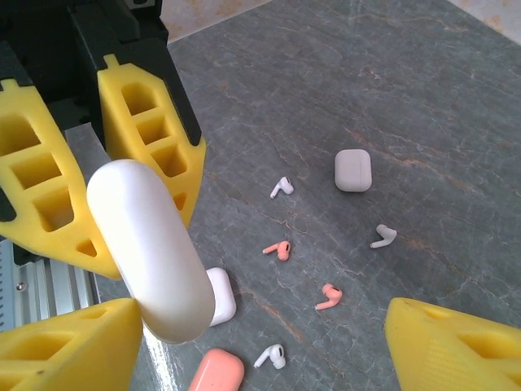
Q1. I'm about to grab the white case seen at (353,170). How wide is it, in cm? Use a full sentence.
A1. A gripper closing on the white case seen at (353,170) needs an opening of about 4.5 centimetres.

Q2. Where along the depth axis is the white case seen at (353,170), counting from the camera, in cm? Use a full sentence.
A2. From where the picture was taken, the white case seen at (353,170) is about 39.6 centimetres away.

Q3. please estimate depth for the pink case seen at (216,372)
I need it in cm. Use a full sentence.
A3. The pink case seen at (216,372) has a depth from the camera of 31.0 centimetres.

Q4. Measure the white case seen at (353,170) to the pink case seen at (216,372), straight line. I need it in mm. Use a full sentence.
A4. Measured in 3D, the distance from the white case seen at (353,170) to the pink case seen at (216,372) is 272 millimetres.

